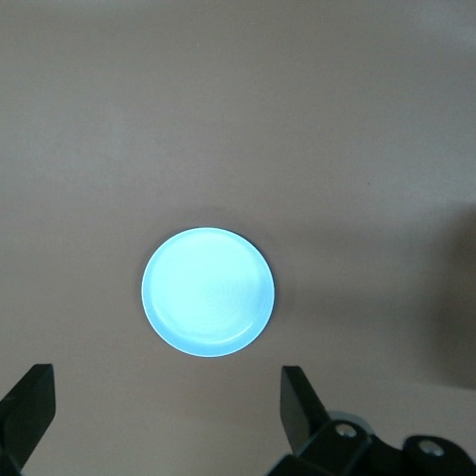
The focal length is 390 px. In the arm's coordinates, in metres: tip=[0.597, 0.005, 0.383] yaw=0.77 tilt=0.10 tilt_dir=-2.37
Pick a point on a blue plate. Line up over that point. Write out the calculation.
Blue plate: at (206, 280)
Going straight down, the gripper lands at: (211, 262)
Offset right in the image: about -0.007 m
Offset up in the image: about -0.026 m
Image right, in the arm's axes = (cos(yaw), sin(yaw)) = (cos(0.77), sin(0.77)) = (0.718, 0.696)
Image up, in the arm's axes = (-sin(yaw), cos(yaw)) = (-0.696, 0.718)
Move = offset right * image right + offset up * image up = -0.007 * (0.718, 0.696) + (-0.026) * (-0.696, 0.718) = (0.013, -0.024) m
Target = tip + move = (0.597, 0.005) + (0.013, -0.024) = (0.610, -0.019) m
Distance to move = sqrt(0.013^2 + (-0.024)^2) = 0.027 m
Lined up already (within 0.02 m)? 0.027 >= 0.02, so no
